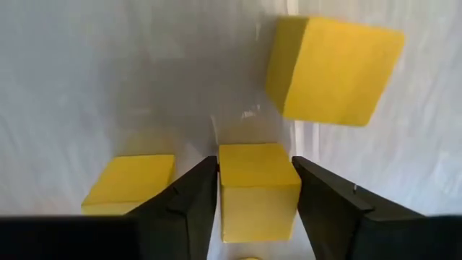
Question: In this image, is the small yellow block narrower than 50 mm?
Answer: yes

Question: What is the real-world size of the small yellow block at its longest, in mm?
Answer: 42 mm

